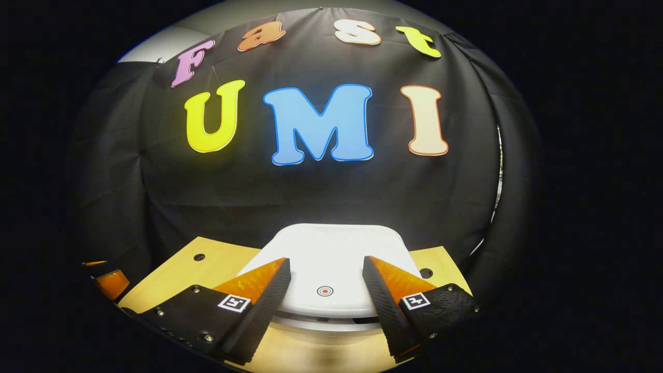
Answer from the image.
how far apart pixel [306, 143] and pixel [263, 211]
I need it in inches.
The distance is about 12.5 in.
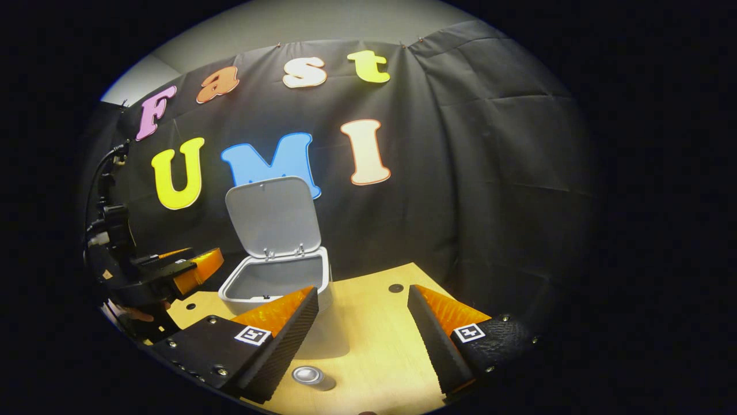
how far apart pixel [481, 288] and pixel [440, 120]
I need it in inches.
The distance is about 36.6 in.
